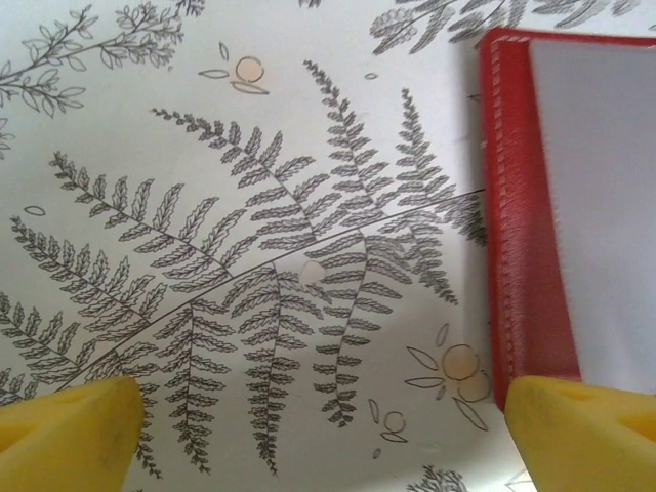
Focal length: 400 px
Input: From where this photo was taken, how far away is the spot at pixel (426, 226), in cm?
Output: 11.2 cm.
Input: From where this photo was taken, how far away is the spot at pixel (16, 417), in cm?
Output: 6.7 cm.
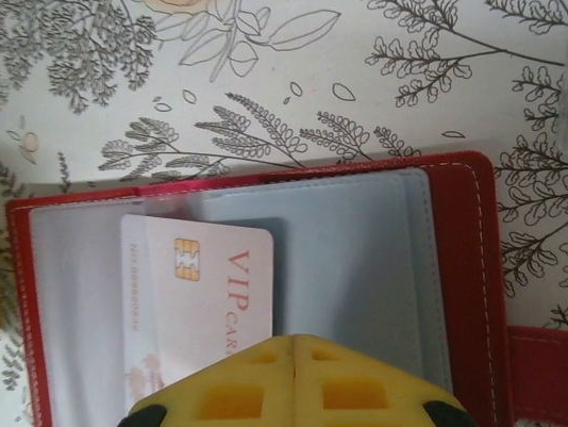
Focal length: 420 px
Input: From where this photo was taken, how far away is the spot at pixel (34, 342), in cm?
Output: 15.8 cm.
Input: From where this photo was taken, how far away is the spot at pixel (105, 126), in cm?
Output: 13.9 cm.
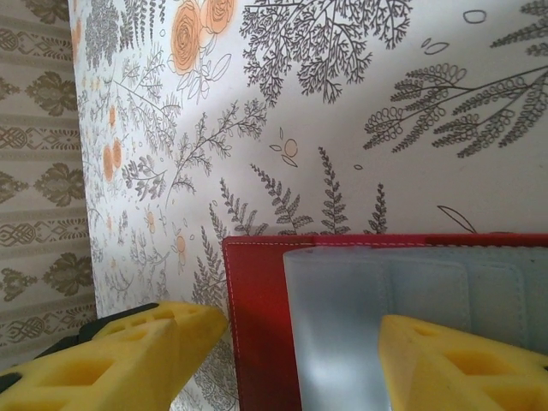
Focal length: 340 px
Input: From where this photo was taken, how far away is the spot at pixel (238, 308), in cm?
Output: 15.7 cm.
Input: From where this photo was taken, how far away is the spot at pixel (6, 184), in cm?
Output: 47.9 cm.
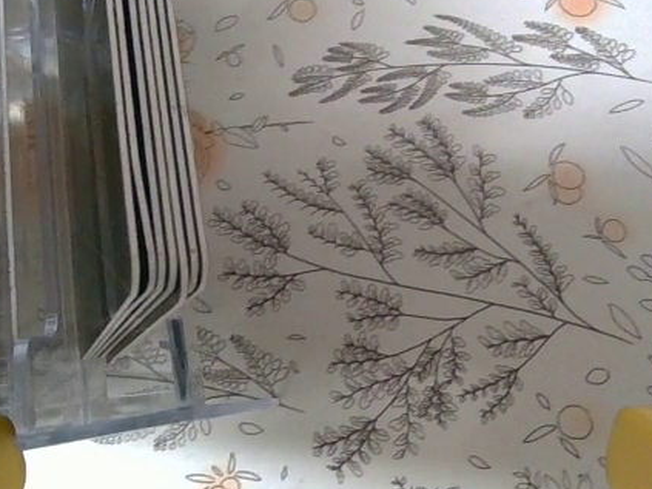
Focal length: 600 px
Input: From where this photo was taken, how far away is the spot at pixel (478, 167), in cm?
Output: 18.1 cm.
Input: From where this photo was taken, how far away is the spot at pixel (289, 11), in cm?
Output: 19.6 cm.
